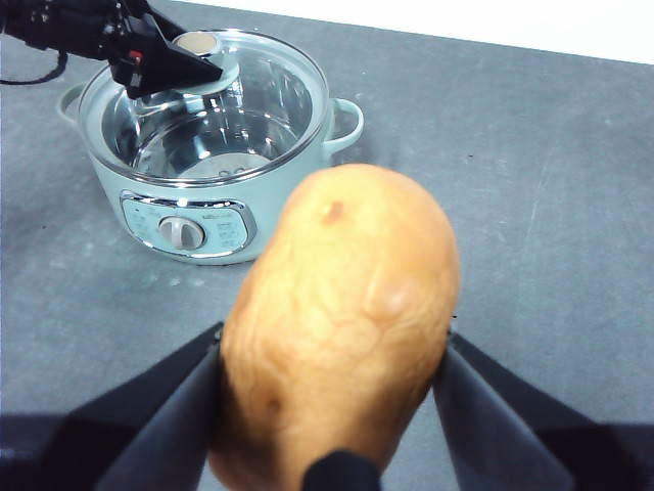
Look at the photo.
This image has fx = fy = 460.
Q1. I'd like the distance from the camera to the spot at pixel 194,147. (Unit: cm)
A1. 55.2

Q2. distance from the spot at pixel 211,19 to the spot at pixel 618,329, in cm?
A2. 76.2

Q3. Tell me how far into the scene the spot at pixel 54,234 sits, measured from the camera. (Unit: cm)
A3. 51.5

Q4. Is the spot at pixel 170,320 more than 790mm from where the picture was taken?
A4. no

